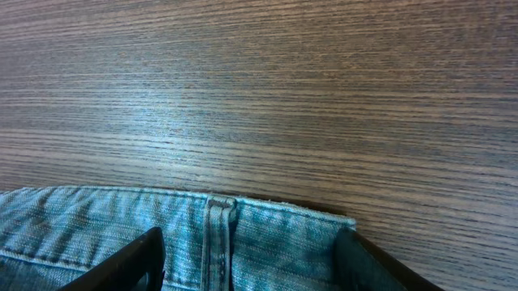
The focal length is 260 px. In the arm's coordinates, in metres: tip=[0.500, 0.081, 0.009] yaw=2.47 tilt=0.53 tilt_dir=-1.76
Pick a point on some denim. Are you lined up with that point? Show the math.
Denim: pixel (247, 243)
Spot straight below the gripper: (263, 232)
Error right in the picture ~ -0.006 m
Error up in the picture ~ -0.005 m
Picture right, in the arm's axes = (cos(yaw), sin(yaw)) = (cos(2.47), sin(2.47)) = (-0.783, 0.622)
Picture up, in the arm's axes = (-sin(yaw), cos(yaw)) = (-0.622, -0.783)
Move = error right * picture right + error up * picture up = -0.006 * (-0.783, 0.622) + (-0.005) * (-0.622, -0.783) = (0.008, 0.000) m
Target = tip + move = (0.500, 0.081) + (0.008, 0.000) = (0.508, 0.081) m
Length of the move = sqrt(0.008**2 + 0.000**2) = 0.008 m
Lined up (within 0.02 m)? 0.008 < 0.02, so yes
